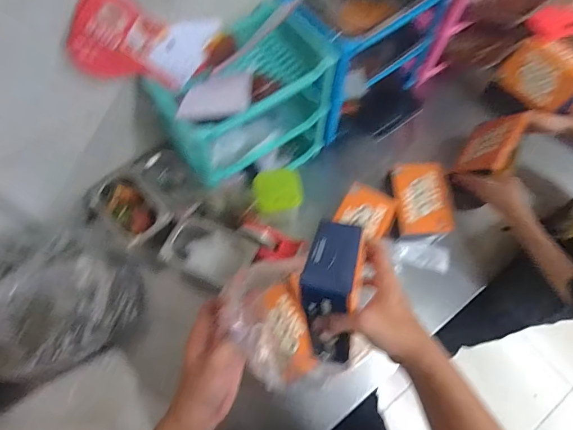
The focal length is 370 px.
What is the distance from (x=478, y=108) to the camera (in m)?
1.032

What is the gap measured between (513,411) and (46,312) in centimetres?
164.4

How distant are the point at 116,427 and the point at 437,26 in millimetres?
1043

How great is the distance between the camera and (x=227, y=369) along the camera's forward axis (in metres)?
0.433

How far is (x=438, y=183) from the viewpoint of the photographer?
0.848 metres

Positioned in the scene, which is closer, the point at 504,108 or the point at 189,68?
the point at 189,68

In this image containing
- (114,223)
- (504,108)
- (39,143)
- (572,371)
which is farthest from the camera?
(572,371)

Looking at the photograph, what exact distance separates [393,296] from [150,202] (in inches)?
23.25

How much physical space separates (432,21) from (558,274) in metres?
0.585

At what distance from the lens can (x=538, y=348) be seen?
1.456m

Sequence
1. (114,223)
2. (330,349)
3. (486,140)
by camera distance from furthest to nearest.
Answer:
1. (486,140)
2. (114,223)
3. (330,349)

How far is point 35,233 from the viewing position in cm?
71.5

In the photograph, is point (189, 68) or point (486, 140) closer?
point (189, 68)

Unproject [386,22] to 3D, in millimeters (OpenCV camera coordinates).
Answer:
(190, -367, 713)

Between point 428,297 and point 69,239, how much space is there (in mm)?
724

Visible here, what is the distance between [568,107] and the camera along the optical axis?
910 millimetres

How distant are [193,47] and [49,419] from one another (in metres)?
0.721

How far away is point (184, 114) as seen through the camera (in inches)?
24.45

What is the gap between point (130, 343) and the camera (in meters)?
0.810

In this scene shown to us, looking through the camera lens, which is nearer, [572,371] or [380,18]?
[380,18]

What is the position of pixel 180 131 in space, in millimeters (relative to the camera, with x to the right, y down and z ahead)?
(-182, -143, 640)

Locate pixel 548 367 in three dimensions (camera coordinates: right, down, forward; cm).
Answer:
(101.2, 59.0, 144.1)

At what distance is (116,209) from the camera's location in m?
0.820
